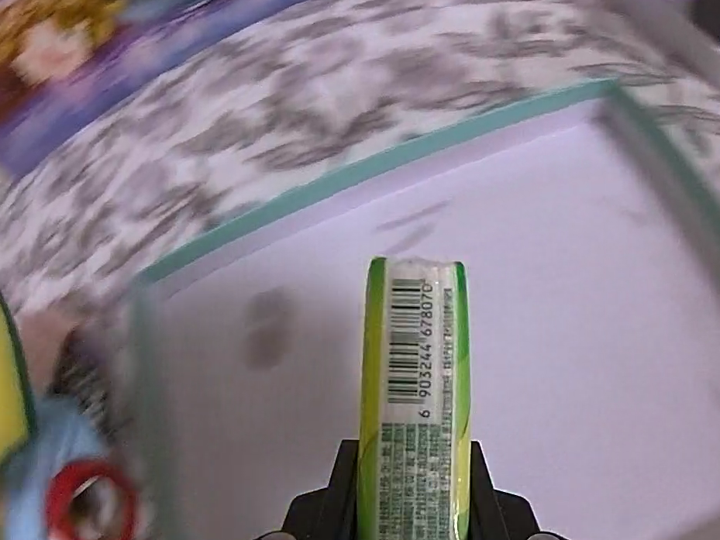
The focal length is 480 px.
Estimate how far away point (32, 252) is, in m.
0.33
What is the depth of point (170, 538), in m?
0.21
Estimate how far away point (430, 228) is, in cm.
23.5
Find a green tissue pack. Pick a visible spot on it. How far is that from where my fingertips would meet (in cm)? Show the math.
Where the fingertips would meet: at (407, 460), depth ≈ 12.9 cm
Green tissue pack: at (415, 410), depth ≈ 8.5 cm
Ahead = object depth - fingertip depth = 8.5 - 12.9 = -4.4 cm
Right of the fingertips ≈ 0.1 cm
Down from the fingertips ≈ -2.2 cm
Straight-line distance = √(ahead² + right² + down²) = √((-4.4)² + 0.1² + (-2.2)²) = 4.9 cm
